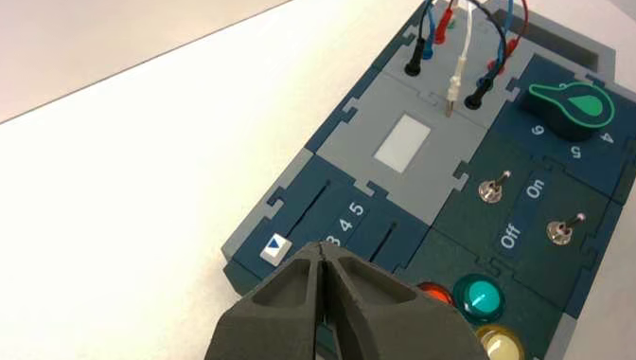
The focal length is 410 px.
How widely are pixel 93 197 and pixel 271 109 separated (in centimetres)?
16.9

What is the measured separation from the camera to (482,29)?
38.5 cm

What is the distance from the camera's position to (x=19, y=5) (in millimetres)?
339

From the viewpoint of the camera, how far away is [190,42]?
1.352 feet

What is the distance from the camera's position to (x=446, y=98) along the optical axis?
13.75 inches

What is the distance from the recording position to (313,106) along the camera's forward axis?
0.380 metres

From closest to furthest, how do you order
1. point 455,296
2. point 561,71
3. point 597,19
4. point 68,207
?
point 455,296 < point 68,207 < point 561,71 < point 597,19

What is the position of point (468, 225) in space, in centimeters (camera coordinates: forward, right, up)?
(30.1, 10.8, -3.3)

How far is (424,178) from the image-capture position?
1.032 ft

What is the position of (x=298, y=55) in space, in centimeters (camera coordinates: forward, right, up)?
(40.5, -2.0, 12.2)

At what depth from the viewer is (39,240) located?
0.302m

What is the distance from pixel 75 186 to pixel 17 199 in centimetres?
4.5

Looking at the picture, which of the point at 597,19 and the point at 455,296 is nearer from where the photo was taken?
the point at 455,296

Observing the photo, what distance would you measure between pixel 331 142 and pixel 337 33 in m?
0.155

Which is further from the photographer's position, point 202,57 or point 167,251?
point 202,57

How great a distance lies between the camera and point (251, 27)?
16.48 inches

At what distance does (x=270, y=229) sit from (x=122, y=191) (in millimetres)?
135

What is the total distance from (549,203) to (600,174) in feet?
0.170

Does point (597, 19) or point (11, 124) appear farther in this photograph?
point (597, 19)

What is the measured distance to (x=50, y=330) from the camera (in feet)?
0.906

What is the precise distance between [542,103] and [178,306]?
320 mm

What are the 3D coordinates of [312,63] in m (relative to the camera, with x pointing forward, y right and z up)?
(0.402, -0.006, 0.113)

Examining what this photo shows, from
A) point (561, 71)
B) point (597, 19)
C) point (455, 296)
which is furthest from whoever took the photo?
point (597, 19)
